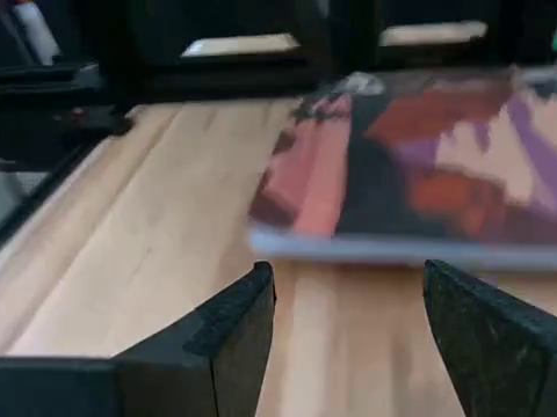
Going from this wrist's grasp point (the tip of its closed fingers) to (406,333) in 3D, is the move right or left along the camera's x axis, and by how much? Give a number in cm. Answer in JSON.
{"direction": "right", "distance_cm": 3.5}

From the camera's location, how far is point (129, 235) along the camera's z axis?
0.777ft

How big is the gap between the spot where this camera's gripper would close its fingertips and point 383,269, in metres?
0.088

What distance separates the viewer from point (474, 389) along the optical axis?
0.247ft

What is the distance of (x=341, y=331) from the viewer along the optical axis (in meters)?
0.167

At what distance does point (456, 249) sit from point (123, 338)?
0.540 feet

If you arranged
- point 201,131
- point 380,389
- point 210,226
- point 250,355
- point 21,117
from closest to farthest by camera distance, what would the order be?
point 250,355
point 380,389
point 210,226
point 201,131
point 21,117

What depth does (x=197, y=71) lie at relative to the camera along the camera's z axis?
382mm

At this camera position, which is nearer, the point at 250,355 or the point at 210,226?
the point at 250,355

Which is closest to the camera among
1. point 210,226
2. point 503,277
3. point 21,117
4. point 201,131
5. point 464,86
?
point 503,277

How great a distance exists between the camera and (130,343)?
0.180 m

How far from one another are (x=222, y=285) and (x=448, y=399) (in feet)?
0.381

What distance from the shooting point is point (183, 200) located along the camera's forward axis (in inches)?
10.08

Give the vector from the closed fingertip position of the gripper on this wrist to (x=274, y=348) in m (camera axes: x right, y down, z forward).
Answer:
(-0.023, 0.043, 0.059)

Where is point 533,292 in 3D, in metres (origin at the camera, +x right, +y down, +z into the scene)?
(0.120, 0.040, 0.165)

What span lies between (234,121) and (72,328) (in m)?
0.203

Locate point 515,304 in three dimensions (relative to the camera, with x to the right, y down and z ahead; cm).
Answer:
(4.8, 2.0, 7.2)

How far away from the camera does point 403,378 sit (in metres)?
0.147

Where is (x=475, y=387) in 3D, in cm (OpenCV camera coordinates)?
(4.2, 3.8, 7.5)

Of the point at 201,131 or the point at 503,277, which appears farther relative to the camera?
the point at 201,131

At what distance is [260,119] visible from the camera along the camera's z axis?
32.6cm

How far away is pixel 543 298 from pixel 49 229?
28.4 cm

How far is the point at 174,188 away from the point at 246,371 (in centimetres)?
20.9

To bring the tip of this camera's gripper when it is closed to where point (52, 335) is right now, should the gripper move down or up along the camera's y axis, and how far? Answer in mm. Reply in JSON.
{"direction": "down", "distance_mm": 42}

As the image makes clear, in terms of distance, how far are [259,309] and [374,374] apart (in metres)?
0.093

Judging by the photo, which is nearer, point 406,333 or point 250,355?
point 250,355

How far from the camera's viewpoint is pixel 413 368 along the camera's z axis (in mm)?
149
